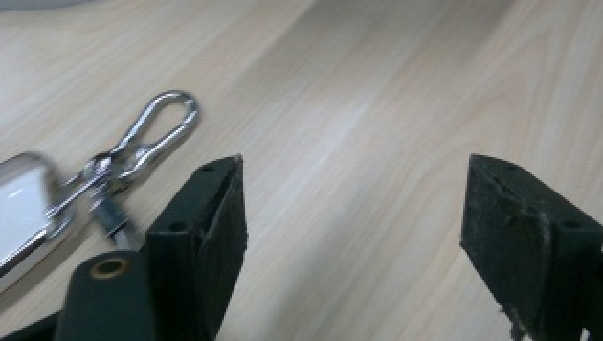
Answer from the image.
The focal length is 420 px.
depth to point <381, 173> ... 6.5 in
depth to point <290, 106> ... 7.2 in
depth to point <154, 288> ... 2.8 in
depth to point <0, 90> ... 7.4 in
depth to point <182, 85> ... 7.4 in
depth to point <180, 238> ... 2.7 in
